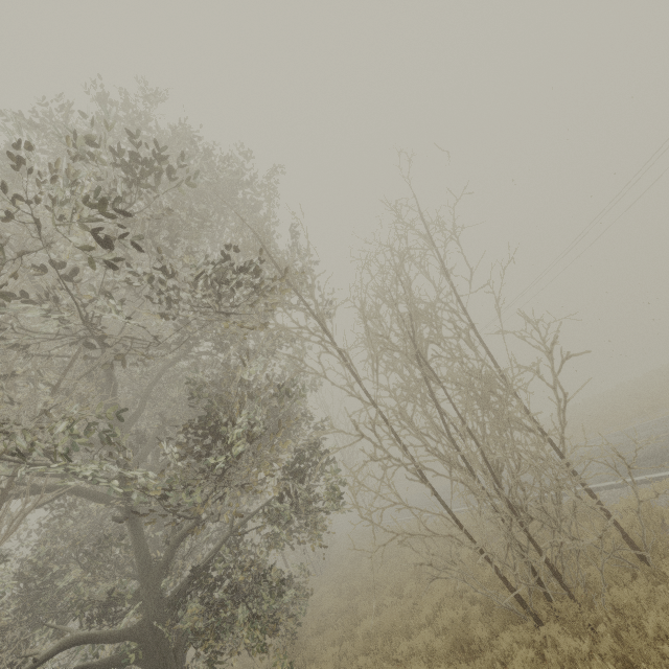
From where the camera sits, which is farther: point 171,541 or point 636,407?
point 636,407

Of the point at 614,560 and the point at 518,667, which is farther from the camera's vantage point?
the point at 614,560

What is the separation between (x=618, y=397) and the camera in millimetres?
28438

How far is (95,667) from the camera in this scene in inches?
276

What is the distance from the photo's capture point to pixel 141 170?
5.29 m

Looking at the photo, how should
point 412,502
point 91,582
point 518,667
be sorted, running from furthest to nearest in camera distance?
point 412,502, point 91,582, point 518,667

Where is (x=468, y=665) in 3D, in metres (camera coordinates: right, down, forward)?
(2.73, 6.73, 6.80)

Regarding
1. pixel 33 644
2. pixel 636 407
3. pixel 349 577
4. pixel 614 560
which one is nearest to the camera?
pixel 614 560

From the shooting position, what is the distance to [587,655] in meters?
5.30

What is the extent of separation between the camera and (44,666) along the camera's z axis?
24.5 feet

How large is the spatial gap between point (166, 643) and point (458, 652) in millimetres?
6382

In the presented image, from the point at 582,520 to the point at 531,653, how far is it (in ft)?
18.3

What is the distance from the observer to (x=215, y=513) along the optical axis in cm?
1167

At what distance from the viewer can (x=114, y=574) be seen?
8836mm

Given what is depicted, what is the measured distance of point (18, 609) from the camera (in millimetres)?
8398

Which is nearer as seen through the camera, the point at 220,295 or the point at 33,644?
the point at 220,295

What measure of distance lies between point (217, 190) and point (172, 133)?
7.36 feet

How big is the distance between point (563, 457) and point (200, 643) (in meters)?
9.52

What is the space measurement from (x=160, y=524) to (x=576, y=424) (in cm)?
2806

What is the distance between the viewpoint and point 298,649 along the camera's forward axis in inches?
434

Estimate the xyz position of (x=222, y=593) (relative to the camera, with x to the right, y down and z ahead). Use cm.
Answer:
(-264, 608, 787)

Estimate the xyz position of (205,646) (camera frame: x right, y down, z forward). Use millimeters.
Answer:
(-2885, 6974, 7477)

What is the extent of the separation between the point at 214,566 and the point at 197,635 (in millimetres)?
1357
